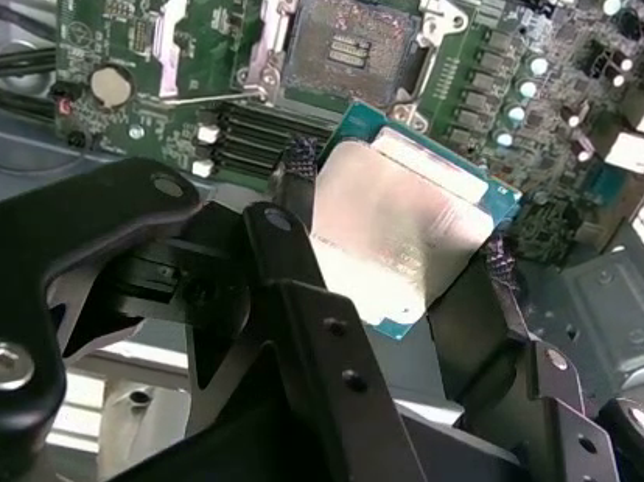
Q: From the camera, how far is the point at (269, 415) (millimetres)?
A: Around 76 mm
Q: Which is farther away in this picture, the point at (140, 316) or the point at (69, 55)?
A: The point at (69, 55)
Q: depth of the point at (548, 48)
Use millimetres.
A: Around 307 mm
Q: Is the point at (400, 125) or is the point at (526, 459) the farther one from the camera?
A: The point at (400, 125)
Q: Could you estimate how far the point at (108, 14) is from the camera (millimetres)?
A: Around 309 mm
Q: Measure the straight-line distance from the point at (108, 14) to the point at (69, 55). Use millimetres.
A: Around 31 mm
